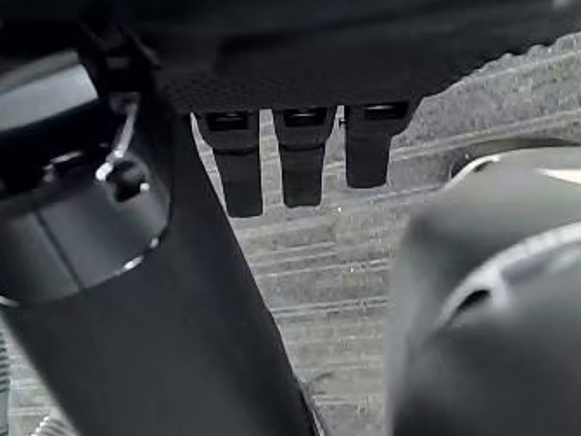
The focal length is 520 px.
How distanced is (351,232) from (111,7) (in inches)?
22.03

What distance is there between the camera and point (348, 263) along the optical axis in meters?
0.605

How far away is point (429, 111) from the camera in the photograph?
0.562 m

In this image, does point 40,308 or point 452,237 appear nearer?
point 40,308

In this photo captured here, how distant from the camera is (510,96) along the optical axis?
54.0cm

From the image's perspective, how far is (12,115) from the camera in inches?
2.03

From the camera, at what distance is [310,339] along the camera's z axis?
2.063ft

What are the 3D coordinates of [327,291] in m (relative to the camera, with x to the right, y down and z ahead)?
(0.042, 0.088, 0.615)

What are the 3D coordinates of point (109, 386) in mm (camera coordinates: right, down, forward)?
(-22, 21, 61)

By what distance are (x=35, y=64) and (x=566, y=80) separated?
56.6 centimetres

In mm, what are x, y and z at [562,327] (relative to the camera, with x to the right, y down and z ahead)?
(36, 15, 71)

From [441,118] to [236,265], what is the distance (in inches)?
20.76

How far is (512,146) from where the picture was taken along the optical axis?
0.545m

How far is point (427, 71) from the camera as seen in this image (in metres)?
0.065

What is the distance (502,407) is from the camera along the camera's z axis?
0.071 metres

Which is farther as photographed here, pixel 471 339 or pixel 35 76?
pixel 471 339

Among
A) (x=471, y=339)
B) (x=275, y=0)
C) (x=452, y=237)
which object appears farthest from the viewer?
(x=452, y=237)

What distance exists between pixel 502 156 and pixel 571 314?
511 mm

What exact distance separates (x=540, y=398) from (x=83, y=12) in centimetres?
7.0

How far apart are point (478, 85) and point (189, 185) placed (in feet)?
1.768

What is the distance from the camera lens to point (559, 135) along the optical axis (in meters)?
0.534

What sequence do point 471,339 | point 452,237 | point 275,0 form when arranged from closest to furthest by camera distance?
point 275,0 → point 471,339 → point 452,237
